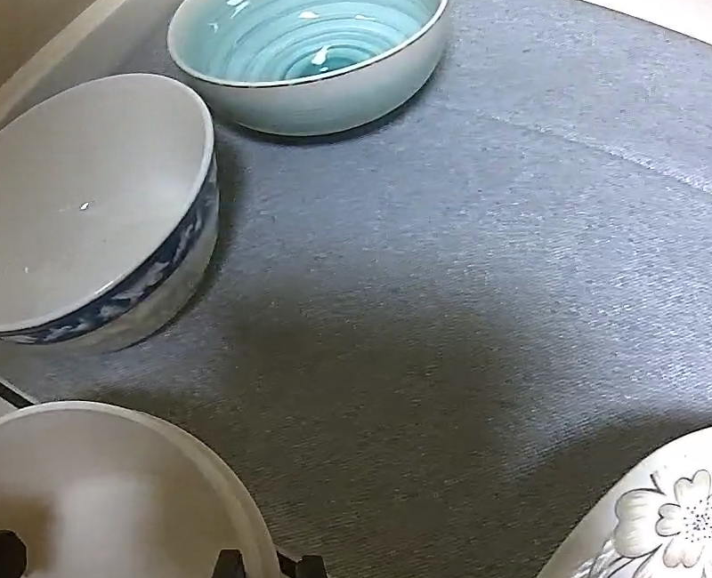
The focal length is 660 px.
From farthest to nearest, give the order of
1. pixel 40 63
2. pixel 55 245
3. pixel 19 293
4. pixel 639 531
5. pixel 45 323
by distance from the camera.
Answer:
pixel 40 63 > pixel 55 245 > pixel 19 293 > pixel 45 323 > pixel 639 531

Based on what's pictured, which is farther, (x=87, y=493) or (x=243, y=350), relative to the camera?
(x=243, y=350)

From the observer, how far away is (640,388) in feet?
0.673

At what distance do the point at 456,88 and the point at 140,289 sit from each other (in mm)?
170

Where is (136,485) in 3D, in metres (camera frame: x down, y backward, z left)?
(0.051, -0.167, 0.058)

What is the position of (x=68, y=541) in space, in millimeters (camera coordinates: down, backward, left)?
(69, -165, 80)

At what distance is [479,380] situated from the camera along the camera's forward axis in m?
0.215

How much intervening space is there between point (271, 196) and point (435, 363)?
102 mm

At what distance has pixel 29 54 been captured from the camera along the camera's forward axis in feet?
0.977

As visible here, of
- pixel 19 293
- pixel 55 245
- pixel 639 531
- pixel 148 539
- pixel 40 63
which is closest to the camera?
pixel 639 531

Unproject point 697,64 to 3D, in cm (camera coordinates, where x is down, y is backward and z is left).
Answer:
(-11.7, -29.1, -16.9)

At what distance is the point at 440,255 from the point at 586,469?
93mm

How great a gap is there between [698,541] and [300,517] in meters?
0.117

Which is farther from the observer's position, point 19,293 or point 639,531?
point 19,293

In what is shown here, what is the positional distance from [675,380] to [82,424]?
7.18 inches

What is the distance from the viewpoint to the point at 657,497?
145 millimetres

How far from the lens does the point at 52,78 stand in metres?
0.303

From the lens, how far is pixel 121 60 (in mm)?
339

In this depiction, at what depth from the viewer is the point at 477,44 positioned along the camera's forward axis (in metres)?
0.312

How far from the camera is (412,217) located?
25.7cm

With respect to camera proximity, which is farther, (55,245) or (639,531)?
(55,245)

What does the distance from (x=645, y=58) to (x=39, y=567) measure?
1.081 feet

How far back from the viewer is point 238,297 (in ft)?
0.815
